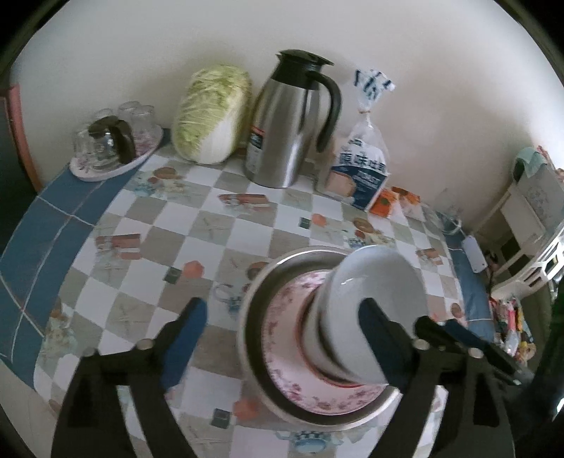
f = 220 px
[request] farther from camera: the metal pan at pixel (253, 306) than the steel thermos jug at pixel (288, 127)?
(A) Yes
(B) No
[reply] (B) No
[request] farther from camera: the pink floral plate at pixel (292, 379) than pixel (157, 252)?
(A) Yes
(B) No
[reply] (B) No
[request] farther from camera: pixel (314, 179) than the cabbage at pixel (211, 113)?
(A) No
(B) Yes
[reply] (B) Yes
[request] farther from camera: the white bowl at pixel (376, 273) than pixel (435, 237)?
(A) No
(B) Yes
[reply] (A) No
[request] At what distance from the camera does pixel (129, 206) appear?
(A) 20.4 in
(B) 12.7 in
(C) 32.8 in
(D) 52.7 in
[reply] (B) 12.7 in
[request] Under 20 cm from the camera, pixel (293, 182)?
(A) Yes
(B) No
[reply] (B) No
